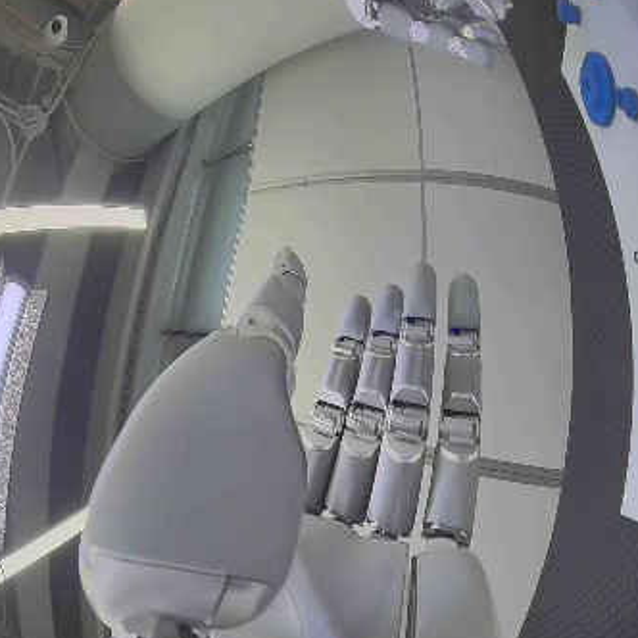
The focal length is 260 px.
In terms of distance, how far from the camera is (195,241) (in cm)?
199.4

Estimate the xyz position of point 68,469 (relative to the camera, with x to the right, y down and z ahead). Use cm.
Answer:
(-204.5, 95.0, 133.7)

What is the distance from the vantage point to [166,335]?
1.877 metres

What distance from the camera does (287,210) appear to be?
126.3 centimetres

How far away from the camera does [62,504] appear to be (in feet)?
3.962

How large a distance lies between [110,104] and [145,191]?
0.743 m

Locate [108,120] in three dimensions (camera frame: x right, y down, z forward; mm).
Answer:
(-1458, -1261, 1345)

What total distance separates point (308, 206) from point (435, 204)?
22.21 inches

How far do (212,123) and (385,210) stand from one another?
2039 millimetres

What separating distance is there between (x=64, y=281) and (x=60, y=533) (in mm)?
1507

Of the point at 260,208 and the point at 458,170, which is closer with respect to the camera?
the point at 458,170

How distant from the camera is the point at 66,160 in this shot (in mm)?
1350

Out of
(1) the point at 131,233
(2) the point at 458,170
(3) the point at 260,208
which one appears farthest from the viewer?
(1) the point at 131,233

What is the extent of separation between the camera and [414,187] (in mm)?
1043

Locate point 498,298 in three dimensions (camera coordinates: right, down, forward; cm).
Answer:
(65.4, -7.6, 85.1)

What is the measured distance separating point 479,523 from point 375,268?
0.843 m

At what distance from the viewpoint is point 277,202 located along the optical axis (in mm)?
1294

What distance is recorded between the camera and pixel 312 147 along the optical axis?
4.181 feet

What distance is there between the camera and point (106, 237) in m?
1.741

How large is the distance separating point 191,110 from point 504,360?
83.72 inches

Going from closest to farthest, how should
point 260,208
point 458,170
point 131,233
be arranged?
point 458,170, point 260,208, point 131,233

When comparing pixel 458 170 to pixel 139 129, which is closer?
pixel 458 170
